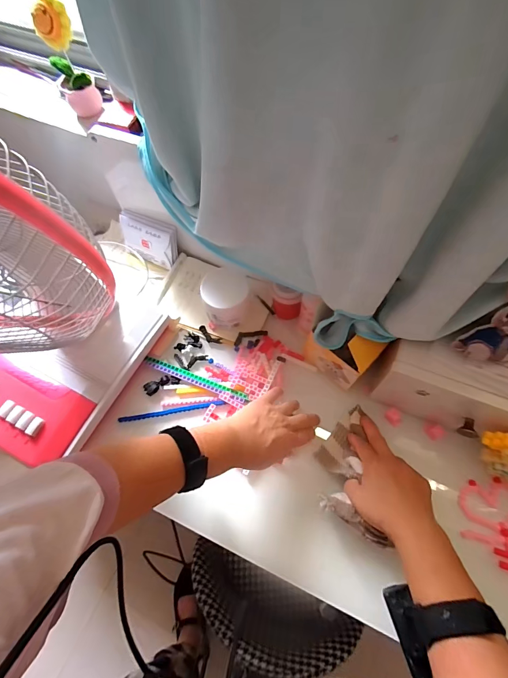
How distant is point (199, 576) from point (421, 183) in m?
0.69

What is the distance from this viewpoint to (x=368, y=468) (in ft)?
1.35

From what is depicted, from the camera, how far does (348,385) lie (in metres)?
0.50

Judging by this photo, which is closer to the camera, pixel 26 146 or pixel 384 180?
pixel 384 180

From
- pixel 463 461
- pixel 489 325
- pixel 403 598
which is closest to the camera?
pixel 403 598

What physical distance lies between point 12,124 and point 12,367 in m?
0.49

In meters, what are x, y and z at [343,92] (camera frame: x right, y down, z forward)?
(0.072, -0.198, 0.270)

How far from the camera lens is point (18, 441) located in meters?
0.45

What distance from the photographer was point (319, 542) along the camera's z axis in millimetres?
444

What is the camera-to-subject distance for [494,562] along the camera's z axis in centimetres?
41.7

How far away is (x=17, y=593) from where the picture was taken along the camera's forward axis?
20.1 cm

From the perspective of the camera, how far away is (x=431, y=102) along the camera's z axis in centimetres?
24.5

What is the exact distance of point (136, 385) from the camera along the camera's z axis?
0.53 m

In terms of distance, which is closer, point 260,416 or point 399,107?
point 399,107

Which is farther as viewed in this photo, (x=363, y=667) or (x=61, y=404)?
(x=363, y=667)

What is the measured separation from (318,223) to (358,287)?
0.08 metres

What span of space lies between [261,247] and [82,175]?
0.61m

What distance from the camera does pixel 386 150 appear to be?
0.935ft

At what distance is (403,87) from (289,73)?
88 mm

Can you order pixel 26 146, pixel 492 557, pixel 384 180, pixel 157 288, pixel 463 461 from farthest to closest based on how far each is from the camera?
pixel 26 146, pixel 157 288, pixel 463 461, pixel 492 557, pixel 384 180

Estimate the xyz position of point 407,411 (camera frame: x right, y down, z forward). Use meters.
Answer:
(0.223, 0.106, 0.492)

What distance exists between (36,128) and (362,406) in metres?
0.83

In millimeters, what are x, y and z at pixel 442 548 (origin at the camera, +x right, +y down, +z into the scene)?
(185, 205, 332)
